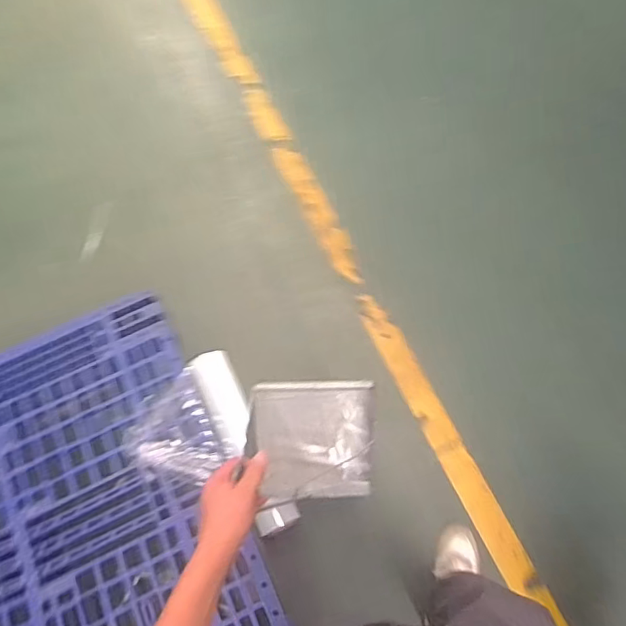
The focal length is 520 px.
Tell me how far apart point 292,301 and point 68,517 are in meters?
0.83

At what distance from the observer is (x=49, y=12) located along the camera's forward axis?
2.05 meters

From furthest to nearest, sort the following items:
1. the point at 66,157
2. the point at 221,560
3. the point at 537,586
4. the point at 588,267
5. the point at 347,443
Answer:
the point at 66,157 > the point at 588,267 > the point at 537,586 > the point at 347,443 > the point at 221,560

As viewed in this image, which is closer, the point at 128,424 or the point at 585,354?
the point at 128,424

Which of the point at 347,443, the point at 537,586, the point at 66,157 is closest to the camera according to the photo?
the point at 347,443

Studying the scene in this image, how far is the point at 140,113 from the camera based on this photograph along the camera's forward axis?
1942 millimetres

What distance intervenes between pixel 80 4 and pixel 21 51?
1.030 ft

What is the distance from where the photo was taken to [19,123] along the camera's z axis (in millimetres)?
1875

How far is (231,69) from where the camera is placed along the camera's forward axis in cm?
192.7

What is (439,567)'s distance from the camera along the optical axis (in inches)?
50.13

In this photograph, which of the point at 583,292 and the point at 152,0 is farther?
the point at 152,0

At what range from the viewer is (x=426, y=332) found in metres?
2.11

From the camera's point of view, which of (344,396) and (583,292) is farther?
(583,292)

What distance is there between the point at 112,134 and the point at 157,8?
21.45 inches

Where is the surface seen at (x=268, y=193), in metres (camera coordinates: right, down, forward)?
(-0.141, -0.383, 1.652)

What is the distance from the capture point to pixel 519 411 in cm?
183.7

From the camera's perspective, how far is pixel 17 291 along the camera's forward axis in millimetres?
1853

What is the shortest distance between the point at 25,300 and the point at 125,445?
866mm

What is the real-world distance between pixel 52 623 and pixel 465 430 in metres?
1.47

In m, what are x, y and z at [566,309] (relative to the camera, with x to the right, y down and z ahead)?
(0.813, -0.012, 1.659)

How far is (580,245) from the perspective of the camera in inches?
62.07

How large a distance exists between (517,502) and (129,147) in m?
1.91

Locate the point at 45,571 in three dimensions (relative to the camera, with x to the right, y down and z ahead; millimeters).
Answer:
(-625, 604, 1210)
